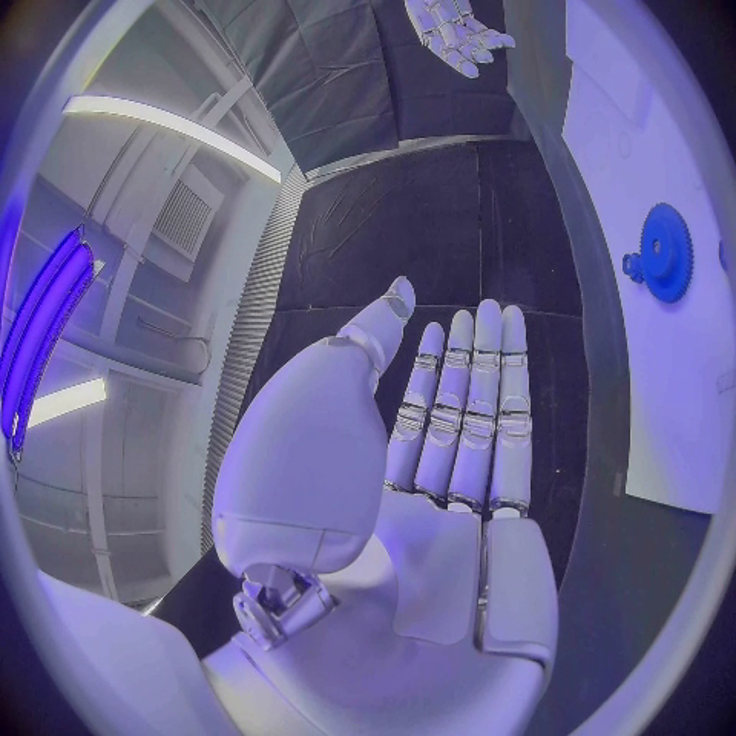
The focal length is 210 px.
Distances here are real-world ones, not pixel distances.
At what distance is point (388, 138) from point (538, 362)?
1.152 m

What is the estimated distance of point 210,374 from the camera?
125.9 centimetres

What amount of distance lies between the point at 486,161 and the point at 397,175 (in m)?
0.451

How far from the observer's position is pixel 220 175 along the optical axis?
5.143 feet

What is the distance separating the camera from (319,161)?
1.048 m

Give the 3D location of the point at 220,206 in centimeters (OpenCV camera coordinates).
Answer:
(-156.8, -134.6, 155.6)

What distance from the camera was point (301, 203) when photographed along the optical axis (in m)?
1.238

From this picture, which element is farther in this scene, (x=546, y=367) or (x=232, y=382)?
(x=232, y=382)

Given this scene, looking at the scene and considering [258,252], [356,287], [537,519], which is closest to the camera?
[537,519]

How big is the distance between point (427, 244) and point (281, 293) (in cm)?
81.6

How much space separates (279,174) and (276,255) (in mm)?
891

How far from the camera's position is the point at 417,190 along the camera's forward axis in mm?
834

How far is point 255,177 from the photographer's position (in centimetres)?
176.1

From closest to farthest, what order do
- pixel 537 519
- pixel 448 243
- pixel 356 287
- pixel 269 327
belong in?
pixel 537 519, pixel 448 243, pixel 356 287, pixel 269 327

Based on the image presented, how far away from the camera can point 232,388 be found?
1.123 m

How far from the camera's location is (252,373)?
105.8cm

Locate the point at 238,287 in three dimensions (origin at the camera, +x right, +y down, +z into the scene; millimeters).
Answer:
(-1008, -494, 1335)

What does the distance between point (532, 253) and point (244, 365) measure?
147.9cm

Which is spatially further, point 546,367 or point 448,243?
point 448,243

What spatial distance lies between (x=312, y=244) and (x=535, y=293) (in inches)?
43.01

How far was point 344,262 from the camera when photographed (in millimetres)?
935

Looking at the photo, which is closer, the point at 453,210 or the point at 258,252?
the point at 453,210

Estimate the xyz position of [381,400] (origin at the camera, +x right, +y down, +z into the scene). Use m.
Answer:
(0.031, 0.088, 0.718)
